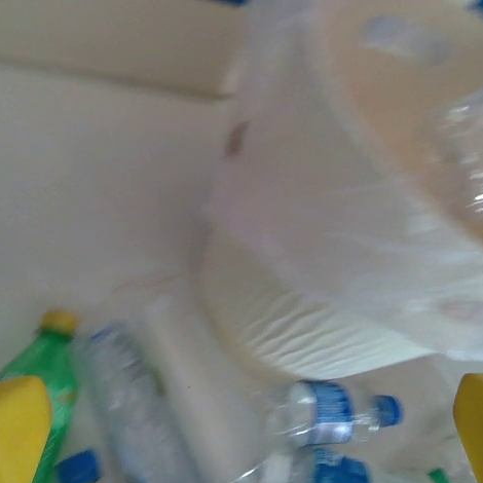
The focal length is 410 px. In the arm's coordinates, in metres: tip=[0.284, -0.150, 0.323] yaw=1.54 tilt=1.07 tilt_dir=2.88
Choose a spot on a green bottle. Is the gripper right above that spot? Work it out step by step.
Green bottle: pixel (43, 360)
Spot straight below the gripper: (111, 475)
Error right in the image: about -0.069 m
Error up in the image: about 0.075 m
Image right, in the arm's axes = (cos(yaw), sin(yaw)) = (cos(1.54), sin(1.54)) = (0.031, 1.000)
Image up, in the arm's axes = (-sin(yaw), cos(yaw)) = (-1.000, 0.031)
Move = error right * image right + error up * image up = -0.069 * (0.031, 1.000) + 0.075 * (-1.000, 0.031) = (-0.077, -0.067) m
New position = tip + move = (0.284, -0.150) + (-0.077, -0.067) = (0.207, -0.217) m
Length of the move = sqrt((-0.077)^2 + (-0.067)^2) = 0.102 m
Lined up (within 0.02 m)? 0.102 >= 0.02, so no
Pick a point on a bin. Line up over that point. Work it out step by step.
Bin: pixel (326, 309)
Spot straight below the gripper: (111, 475)
Error right in the image: about 0.108 m
Error up in the image: about 0.091 m
Image right, in the arm's axes = (cos(yaw), sin(yaw)) = (cos(1.54), sin(1.54)) = (0.031, 1.000)
Image up, in the arm's axes = (-sin(yaw), cos(yaw)) = (-1.000, 0.031)
Move = error right * image right + error up * image up = 0.108 * (0.031, 1.000) + 0.091 * (-1.000, 0.031) = (-0.088, 0.111) m
New position = tip + move = (0.284, -0.150) + (-0.088, 0.111) = (0.196, -0.039) m
Length of the move = sqrt((-0.088)^2 + 0.111^2) = 0.142 m
Lined up before the move (within 0.02 m)? 0.142 >= 0.02, so no
